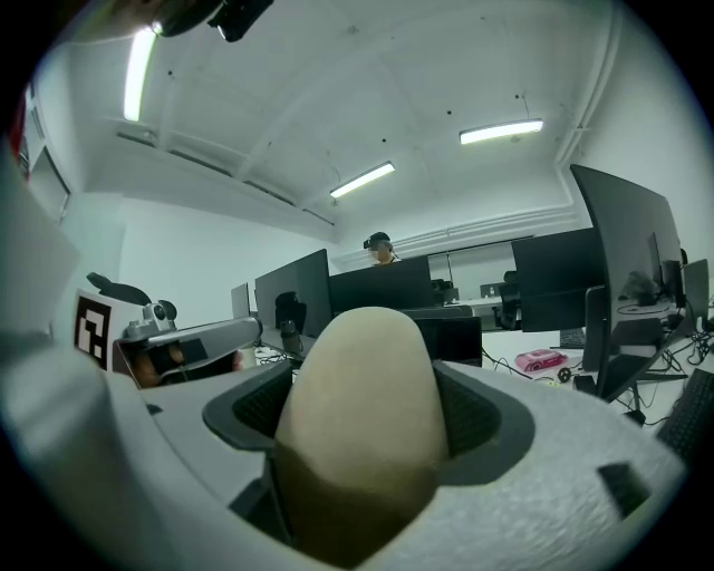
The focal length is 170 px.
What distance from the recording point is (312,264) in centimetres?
50.4

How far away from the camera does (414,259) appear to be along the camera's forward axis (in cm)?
73.5

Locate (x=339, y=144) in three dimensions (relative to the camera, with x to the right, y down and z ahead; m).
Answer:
(-0.295, -2.152, 2.214)

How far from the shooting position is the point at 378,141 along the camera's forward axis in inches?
85.42

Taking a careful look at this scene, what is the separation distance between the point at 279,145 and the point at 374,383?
3192mm

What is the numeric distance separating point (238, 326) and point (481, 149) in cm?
354.9

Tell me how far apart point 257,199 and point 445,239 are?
12.006 feet

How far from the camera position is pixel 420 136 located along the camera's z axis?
2036 millimetres

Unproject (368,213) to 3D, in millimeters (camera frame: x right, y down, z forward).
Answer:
(243, -1601, 3825)

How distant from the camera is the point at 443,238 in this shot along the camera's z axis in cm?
287.9

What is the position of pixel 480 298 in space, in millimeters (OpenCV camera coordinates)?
(2318, 331, 2789)

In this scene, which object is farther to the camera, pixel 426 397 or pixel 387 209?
pixel 387 209

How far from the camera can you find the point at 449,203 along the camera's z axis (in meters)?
2.757

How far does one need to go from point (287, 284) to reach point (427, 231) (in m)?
2.899

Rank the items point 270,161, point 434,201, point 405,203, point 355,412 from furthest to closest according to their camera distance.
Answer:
point 405,203, point 434,201, point 270,161, point 355,412

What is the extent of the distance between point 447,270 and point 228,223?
410.9 cm

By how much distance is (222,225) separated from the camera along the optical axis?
220.3 cm

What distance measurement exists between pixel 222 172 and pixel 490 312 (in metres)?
5.235

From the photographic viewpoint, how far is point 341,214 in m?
4.275

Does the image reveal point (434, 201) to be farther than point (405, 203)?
No

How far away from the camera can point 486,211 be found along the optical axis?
2.370 metres

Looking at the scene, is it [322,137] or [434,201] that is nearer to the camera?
[322,137]

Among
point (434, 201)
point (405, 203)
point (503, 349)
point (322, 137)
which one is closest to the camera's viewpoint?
point (503, 349)
